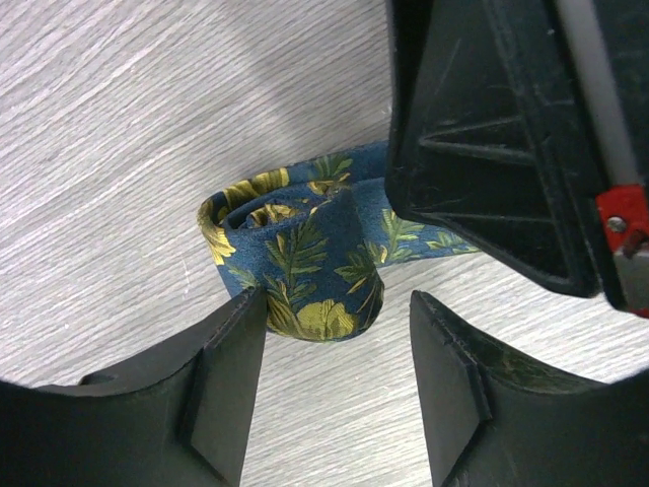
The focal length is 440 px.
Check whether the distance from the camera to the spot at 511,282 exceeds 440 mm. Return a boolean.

False

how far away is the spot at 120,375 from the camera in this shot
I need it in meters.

0.077 m.

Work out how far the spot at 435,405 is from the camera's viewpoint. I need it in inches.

4.2 in.

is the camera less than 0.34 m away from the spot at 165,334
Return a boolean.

True

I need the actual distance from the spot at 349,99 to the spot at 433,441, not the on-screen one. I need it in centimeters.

12.5 cm.

